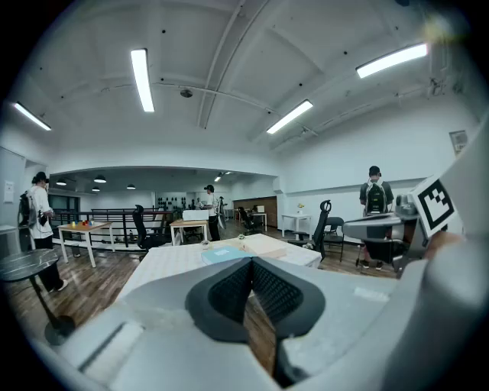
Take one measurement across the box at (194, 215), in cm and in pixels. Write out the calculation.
Actual size ≈ 61.9 cm
Edge pixels: (182, 215), (208, 215)
Size in pixels = 208 − 182 = 26 px
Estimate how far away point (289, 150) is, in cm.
368.3
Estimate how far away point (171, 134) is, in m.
2.488
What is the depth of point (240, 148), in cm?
340.9
